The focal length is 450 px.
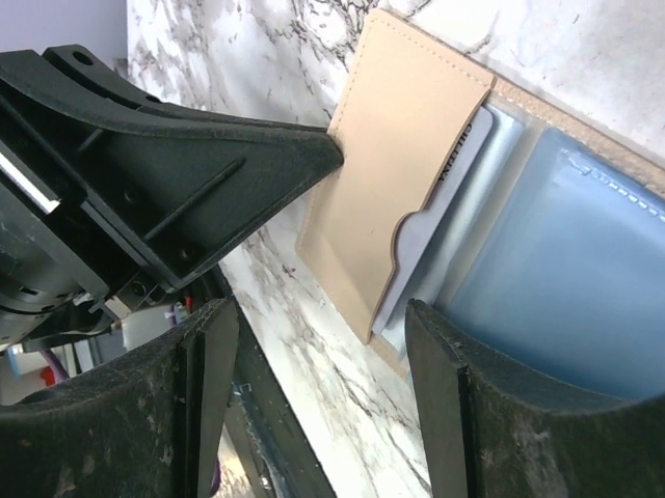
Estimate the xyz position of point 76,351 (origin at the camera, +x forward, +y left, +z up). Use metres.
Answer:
(2.128, 1.215, -0.486)

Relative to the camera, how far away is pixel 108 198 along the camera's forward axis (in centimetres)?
16.4

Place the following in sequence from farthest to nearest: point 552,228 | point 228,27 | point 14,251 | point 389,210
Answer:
point 228,27
point 14,251
point 389,210
point 552,228

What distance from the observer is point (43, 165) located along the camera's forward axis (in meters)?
0.156

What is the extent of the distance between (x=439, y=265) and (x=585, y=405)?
84 millimetres

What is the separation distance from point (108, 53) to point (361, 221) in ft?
1.612

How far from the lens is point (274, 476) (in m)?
0.298

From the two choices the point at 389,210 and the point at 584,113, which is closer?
the point at 584,113

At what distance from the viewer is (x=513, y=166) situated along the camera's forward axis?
0.116 metres

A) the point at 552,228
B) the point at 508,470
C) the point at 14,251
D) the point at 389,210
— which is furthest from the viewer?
the point at 14,251

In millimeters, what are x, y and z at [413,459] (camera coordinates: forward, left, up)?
(173, -31, -82)

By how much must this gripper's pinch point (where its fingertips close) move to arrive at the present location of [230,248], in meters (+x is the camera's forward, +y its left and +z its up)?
(0.027, 0.035, 0.020)

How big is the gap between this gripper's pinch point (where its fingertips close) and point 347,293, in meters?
0.035

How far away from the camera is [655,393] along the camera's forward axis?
0.312 ft

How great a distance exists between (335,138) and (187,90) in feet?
0.658

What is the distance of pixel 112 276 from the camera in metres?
0.170

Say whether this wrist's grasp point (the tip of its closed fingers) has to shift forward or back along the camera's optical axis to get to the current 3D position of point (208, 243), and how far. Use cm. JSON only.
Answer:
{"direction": "forward", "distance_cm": 3.1}

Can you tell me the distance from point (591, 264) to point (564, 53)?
0.048m

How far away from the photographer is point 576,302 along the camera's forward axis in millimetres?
106

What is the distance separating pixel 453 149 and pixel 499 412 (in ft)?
0.276

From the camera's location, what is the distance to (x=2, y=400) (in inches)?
82.62

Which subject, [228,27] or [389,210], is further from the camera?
[228,27]

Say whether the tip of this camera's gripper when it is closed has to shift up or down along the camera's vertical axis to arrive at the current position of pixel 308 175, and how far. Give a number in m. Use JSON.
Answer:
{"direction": "up", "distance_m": 0.047}

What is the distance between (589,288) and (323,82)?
126 mm

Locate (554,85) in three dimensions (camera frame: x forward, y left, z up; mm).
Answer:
(104, -51, 38)

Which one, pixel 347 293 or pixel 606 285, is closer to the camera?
pixel 606 285

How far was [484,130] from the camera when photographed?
119 mm
